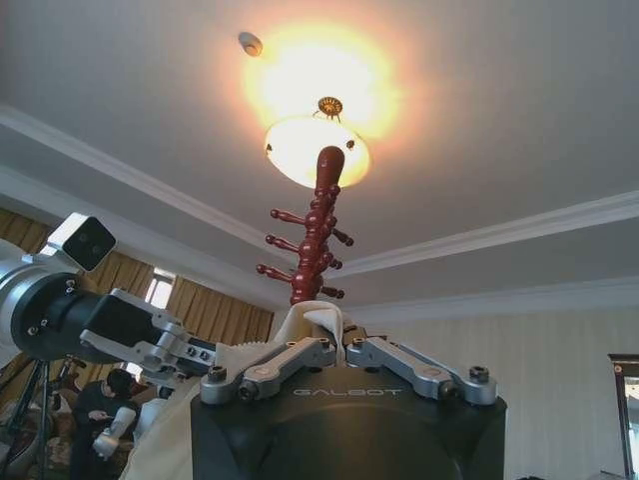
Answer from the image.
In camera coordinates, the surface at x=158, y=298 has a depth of 500.3cm.
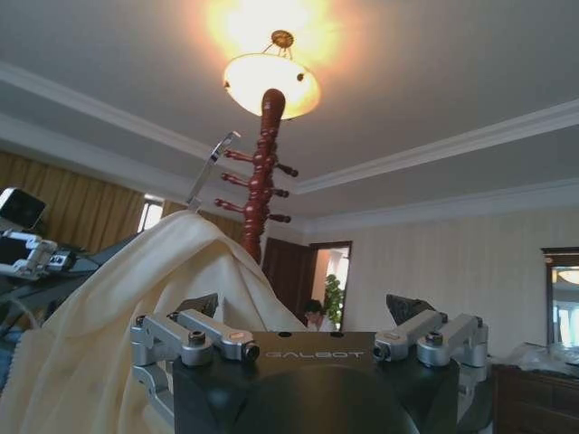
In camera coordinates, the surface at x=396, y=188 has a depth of 387.3cm.
